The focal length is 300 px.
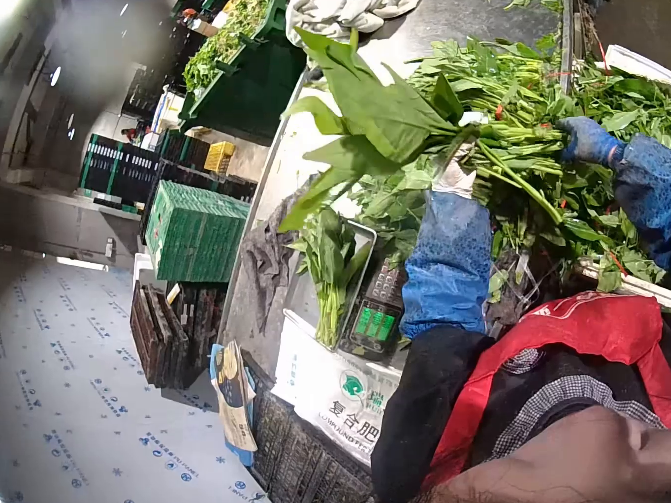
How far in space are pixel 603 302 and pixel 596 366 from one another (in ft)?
0.256

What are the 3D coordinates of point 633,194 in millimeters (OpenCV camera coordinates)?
(380, -67, 240)

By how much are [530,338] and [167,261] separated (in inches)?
61.64

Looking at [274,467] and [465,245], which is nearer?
[465,245]

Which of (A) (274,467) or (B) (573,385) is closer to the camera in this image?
(B) (573,385)

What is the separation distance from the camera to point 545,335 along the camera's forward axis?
21.5 centimetres

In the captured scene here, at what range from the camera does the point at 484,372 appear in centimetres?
25.3

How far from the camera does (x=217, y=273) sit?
1657 mm

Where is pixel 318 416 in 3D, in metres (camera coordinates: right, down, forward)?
(-0.065, 0.552, 0.907)

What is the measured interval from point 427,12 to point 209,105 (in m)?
1.361

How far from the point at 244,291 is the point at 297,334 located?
418mm

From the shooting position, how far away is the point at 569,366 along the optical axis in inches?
7.04

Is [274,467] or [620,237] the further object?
[274,467]

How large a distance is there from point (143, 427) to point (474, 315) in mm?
1842

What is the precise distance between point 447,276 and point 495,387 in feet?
0.638

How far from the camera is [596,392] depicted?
5.61 inches

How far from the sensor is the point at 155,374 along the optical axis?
154.2 centimetres

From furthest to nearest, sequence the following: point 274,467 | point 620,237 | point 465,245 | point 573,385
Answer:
point 274,467 → point 620,237 → point 465,245 → point 573,385

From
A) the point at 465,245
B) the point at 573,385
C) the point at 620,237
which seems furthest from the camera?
the point at 620,237

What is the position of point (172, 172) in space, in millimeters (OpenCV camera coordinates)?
(-1149, -530, 1846)

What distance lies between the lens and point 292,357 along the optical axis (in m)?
1.056

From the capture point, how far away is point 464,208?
0.396 m

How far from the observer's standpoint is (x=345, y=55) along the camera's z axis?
0.944ft
